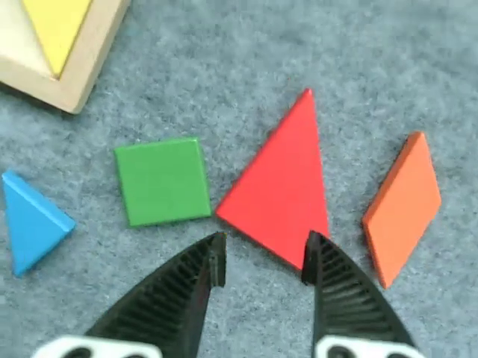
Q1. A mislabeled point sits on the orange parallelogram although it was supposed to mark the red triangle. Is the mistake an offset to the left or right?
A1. right

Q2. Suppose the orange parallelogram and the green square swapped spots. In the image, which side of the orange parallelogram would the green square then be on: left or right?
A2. right

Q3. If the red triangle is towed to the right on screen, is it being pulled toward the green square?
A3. no

